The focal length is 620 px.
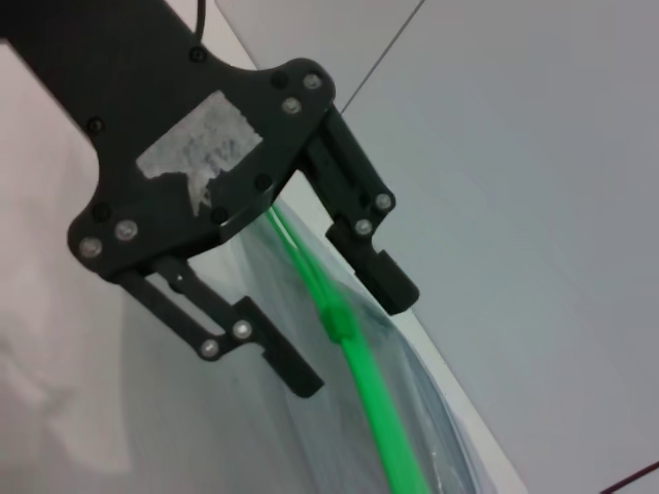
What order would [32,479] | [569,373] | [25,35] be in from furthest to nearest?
[569,373] > [32,479] > [25,35]

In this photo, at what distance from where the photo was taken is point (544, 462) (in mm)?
497

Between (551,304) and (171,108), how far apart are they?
380 millimetres

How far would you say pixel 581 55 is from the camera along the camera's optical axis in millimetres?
441

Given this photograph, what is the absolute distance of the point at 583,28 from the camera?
0.437 meters

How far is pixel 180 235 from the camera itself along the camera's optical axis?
17.0 cm

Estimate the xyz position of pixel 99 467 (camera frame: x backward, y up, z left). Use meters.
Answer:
(-0.314, -0.109, 0.118)

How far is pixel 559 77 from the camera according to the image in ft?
1.490

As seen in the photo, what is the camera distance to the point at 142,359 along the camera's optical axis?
14.37 inches

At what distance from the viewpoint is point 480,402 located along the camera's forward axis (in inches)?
21.13

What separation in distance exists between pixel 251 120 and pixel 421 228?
15.68 inches

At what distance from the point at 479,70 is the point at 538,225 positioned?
0.438 ft

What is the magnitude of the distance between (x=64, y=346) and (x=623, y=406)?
372mm

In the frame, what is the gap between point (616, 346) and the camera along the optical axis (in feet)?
1.467

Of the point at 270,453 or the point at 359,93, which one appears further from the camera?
the point at 359,93

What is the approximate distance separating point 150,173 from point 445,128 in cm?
39.8

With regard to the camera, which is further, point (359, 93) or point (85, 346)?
point (359, 93)

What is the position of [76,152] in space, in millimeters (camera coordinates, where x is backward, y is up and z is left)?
(-445, 68, 184)

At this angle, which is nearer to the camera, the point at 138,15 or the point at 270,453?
the point at 138,15

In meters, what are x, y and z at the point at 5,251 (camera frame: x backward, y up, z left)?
(-0.361, -0.002, 0.190)

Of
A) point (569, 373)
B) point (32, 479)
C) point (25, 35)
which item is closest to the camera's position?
point (25, 35)

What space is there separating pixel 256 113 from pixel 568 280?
35.3cm

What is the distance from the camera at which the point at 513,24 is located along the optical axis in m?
0.476
